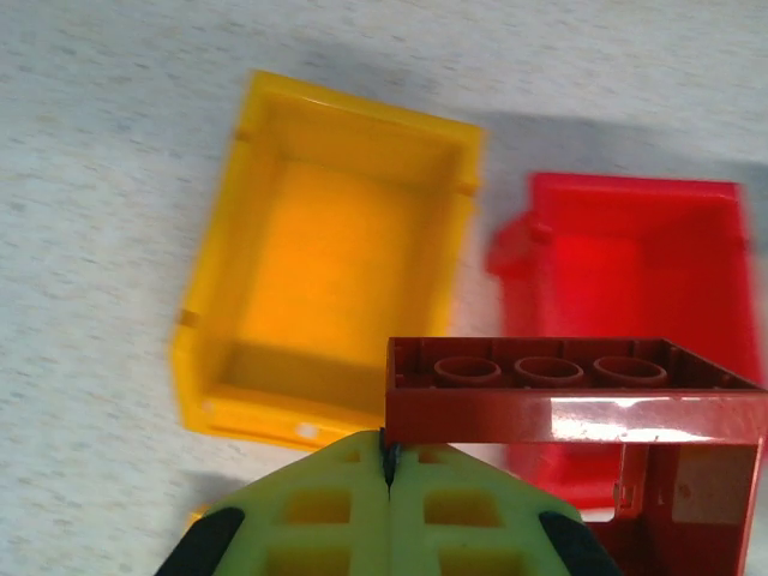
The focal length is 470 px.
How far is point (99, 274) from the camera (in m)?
0.275
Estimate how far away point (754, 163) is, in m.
0.342
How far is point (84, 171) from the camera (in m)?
0.284
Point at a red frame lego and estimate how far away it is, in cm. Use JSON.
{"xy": [689, 432], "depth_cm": 7.7}
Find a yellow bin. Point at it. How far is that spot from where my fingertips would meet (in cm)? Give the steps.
Where the fingertips would meet: pixel (390, 458), depth: about 9.3 cm
Yellow bin: pixel (329, 255), depth: about 29.1 cm
Forward = object depth - fingertip depth = 29.1 - 9.3 = 19.8 cm
Right of the fingertips: about -3.5 cm
Down from the fingertips: about -5.4 cm
Total distance = sqrt(forward^2 + right^2 + down^2) = sqrt(19.8^2 + (-3.5)^2 + (-5.4)^2) = 20.8 cm
